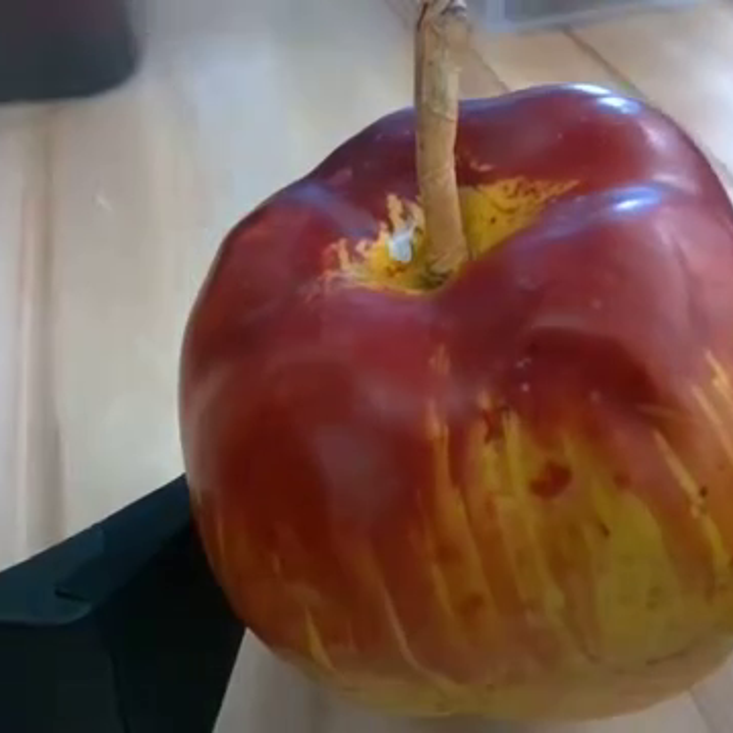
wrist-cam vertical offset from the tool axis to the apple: 3.4 centimetres up.
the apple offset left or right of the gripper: 0.6 centimetres to the left.
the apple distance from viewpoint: 5.8 centimetres.
